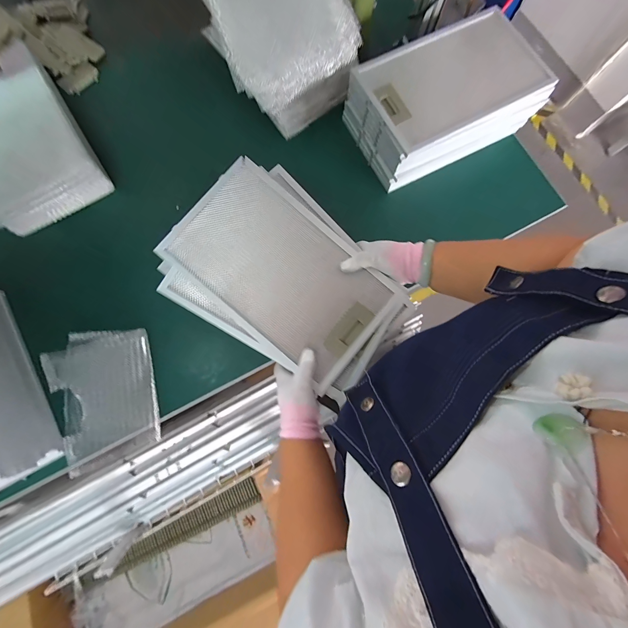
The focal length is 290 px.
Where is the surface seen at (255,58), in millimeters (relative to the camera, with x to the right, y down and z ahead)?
(-99, -434, 500)

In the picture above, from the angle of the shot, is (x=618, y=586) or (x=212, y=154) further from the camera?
(x=212, y=154)

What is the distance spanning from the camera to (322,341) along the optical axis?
453 mm

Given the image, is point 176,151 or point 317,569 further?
point 176,151

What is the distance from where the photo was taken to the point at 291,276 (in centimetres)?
47.2

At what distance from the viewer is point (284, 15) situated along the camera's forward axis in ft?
1.619

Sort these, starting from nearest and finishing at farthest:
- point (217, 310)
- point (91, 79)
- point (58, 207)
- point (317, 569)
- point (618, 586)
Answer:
point (618, 586)
point (317, 569)
point (217, 310)
point (58, 207)
point (91, 79)

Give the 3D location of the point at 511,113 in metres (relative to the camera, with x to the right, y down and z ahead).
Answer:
(0.378, -0.383, 0.563)

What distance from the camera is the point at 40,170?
555mm

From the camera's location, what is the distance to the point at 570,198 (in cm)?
149.3

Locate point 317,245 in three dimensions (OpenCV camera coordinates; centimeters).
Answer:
(0.5, -11.0, 47.2)

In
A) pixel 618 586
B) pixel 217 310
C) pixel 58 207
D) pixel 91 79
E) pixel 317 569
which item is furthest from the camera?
pixel 91 79

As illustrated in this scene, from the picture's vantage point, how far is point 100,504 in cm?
63.3

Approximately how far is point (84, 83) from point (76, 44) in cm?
8.2

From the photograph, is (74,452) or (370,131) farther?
(370,131)

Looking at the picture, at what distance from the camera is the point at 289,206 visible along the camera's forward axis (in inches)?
18.46

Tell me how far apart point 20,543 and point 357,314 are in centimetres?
84.7

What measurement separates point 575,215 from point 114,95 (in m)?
1.960

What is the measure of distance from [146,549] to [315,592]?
79.9 centimetres

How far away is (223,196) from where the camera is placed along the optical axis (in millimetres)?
472

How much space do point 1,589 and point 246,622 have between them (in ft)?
1.691

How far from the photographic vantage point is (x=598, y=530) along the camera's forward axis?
130 millimetres

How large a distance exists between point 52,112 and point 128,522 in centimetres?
86.3
